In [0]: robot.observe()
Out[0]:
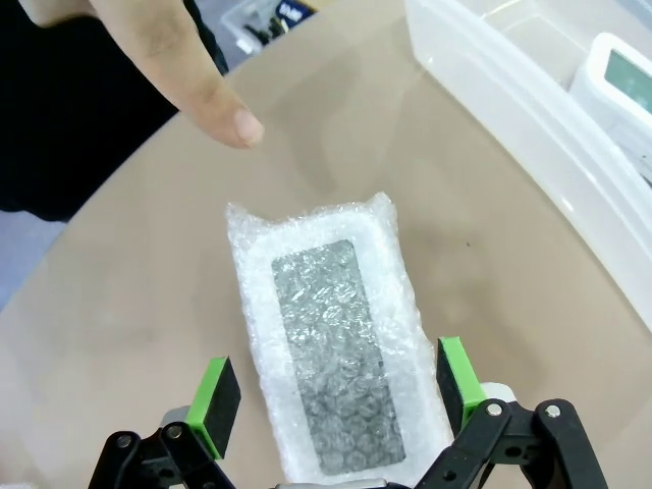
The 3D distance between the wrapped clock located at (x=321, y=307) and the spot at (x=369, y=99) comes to 15.9 cm.
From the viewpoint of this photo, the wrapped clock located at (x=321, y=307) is 16.7 cm away.
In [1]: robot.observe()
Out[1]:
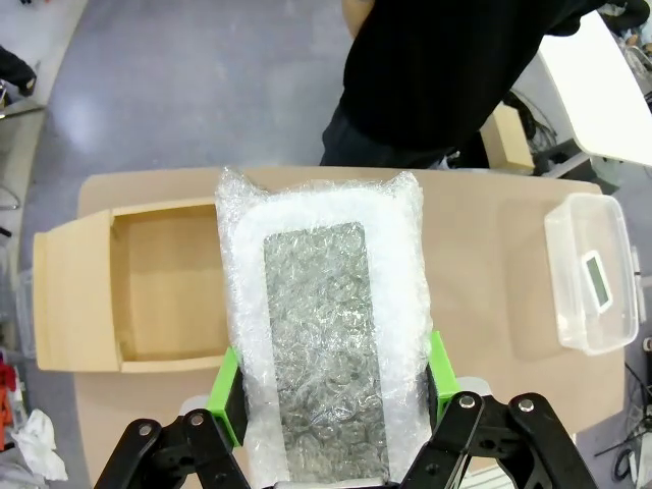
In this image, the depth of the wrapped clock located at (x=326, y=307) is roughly 12.8 cm.
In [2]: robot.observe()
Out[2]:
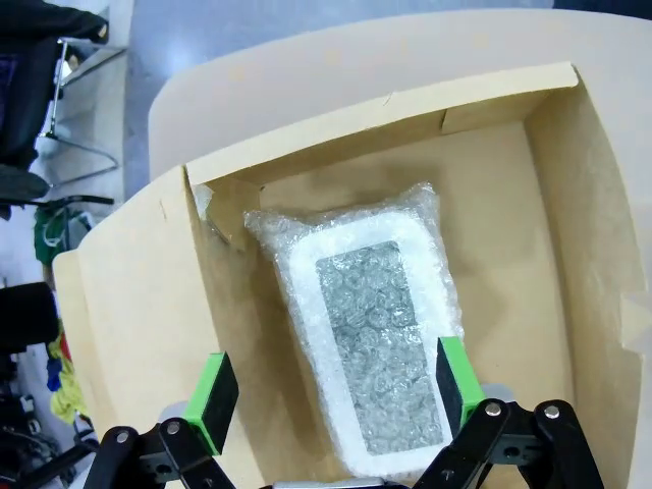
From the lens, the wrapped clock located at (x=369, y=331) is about 17.1 cm away.
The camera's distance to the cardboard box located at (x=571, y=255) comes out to 18.3 cm.
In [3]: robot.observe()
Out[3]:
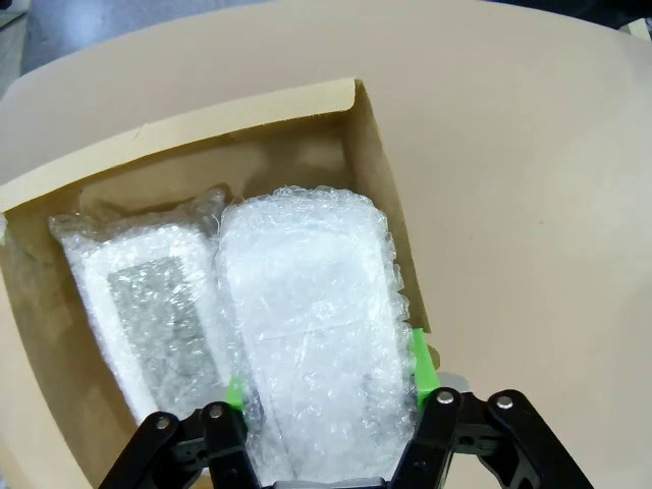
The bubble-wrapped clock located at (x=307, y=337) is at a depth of 11.9 cm.
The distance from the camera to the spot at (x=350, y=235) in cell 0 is 17.0 cm.
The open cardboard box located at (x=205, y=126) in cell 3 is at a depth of 12.6 cm.
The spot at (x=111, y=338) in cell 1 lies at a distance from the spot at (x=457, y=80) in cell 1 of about 68.1 cm.
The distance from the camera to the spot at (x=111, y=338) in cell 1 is 46.2 cm.
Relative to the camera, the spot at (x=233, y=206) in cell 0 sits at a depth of 24.4 cm.
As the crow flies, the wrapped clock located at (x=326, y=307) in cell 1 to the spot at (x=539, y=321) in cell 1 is 70.5 cm.
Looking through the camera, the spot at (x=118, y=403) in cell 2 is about 22.3 cm away.
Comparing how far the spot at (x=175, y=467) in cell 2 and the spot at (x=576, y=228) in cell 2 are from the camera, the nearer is the spot at (x=175, y=467) in cell 2.
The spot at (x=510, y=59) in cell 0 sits 13.6 cm from the camera.
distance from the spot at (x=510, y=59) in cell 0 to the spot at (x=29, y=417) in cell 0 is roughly 45.3 cm
